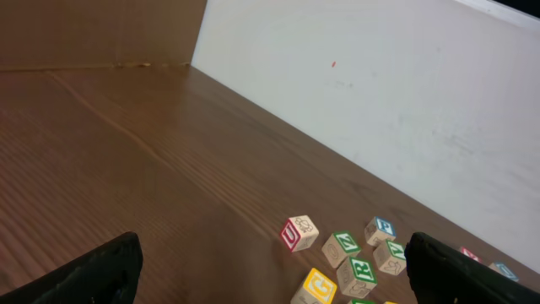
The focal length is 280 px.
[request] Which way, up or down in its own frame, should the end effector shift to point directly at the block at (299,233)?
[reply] down
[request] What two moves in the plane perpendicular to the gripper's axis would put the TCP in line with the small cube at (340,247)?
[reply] 82 millimeters right, then 175 millimeters down
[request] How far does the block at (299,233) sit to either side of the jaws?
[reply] 32 millimeters right
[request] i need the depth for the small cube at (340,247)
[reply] about 327 millimeters
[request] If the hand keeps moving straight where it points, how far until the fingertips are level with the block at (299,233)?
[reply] about 173 millimeters
